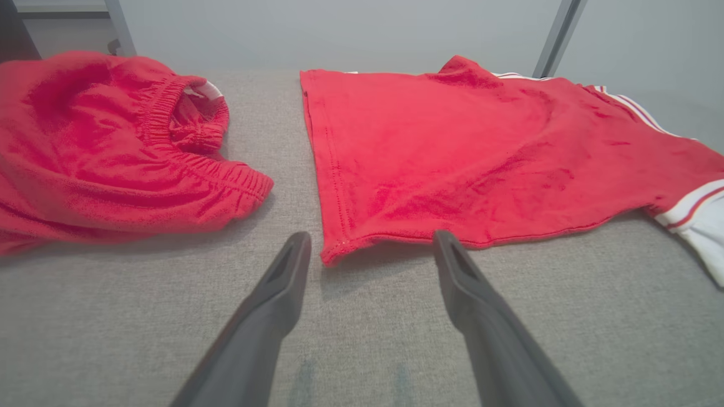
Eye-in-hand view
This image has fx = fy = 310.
the spot at (63, 117) depth (from camera): 19.3 centimetres
deeper of the spot at (395, 180) and the spot at (434, 211): The spot at (395, 180)
true distance the spot at (63, 117) to the spot at (78, 272): 10.1 centimetres
which farther the spot at (78, 272) or the spot at (387, 68): The spot at (387, 68)
3D distance between the spot at (395, 180) and the spot at (170, 5): 64.4 centimetres
the spot at (170, 5) camera distance: 58.3 centimetres
d(the spot at (434, 211), the spot at (331, 177)): 7.9 centimetres
the spot at (331, 177) depth (from camera): 23.0 centimetres
